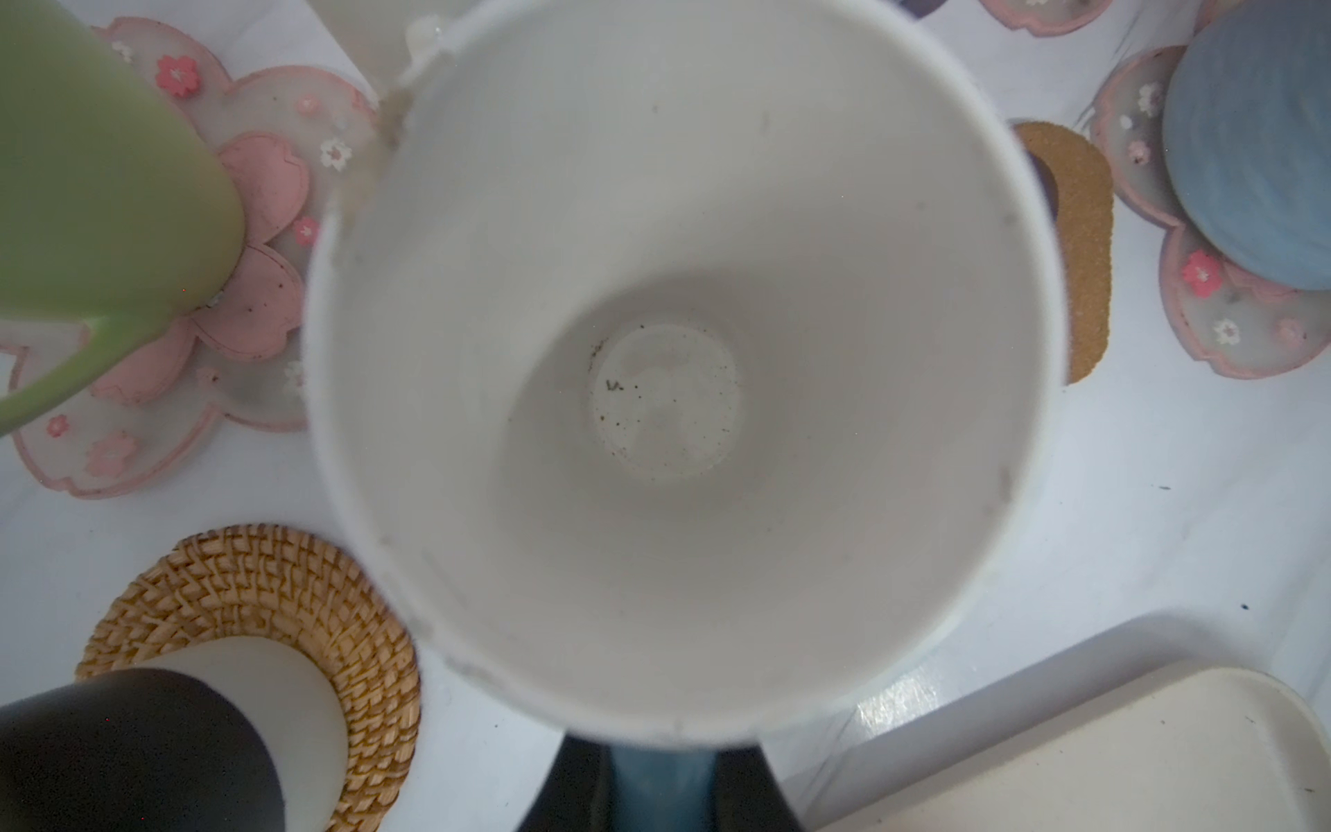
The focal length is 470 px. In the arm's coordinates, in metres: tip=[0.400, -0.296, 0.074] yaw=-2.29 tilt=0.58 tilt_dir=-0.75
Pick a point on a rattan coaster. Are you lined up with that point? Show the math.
Rattan coaster: at (251, 577)
Going straight down, the gripper lands at: (651, 590)
Error right in the image: about -0.128 m
Error up in the image: about 0.006 m
Image right, in the arm's axes = (cos(yaw), sin(yaw)) = (cos(-2.29), sin(-2.29)) = (-0.659, -0.752)
Image up, in the arm's axes = (-sin(yaw), cos(yaw)) = (0.752, -0.659)
Move = error right * image right + error up * image up = -0.128 * (-0.659, -0.752) + 0.006 * (0.752, -0.659) = (0.089, 0.092) m
New position = tip + move = (0.400, -0.296) + (0.089, 0.092) = (0.489, -0.204) m
Distance to move = sqrt(0.089^2 + 0.092^2) = 0.128 m
Lined up (within 0.02 m)? 0.128 >= 0.02, so no
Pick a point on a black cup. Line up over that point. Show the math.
Black cup: at (143, 748)
Going straight down, the gripper lands at: (651, 590)
Error right in the image: about -0.104 m
Error up in the image: about -0.014 m
Image right, in the arm's axes = (cos(yaw), sin(yaw)) = (cos(-2.29), sin(-2.29)) = (-0.659, -0.752)
Image up, in the arm's axes = (-sin(yaw), cos(yaw)) = (0.752, -0.659)
Move = error right * image right + error up * image up = -0.104 * (-0.659, -0.752) + (-0.014) * (0.752, -0.659) = (0.058, 0.087) m
New position = tip + move = (0.400, -0.296) + (0.058, 0.087) = (0.458, -0.209) m
Distance to move = sqrt(0.058^2 + 0.087^2) = 0.105 m
Already lined up (within 0.02 m)? 0.105 >= 0.02, so no
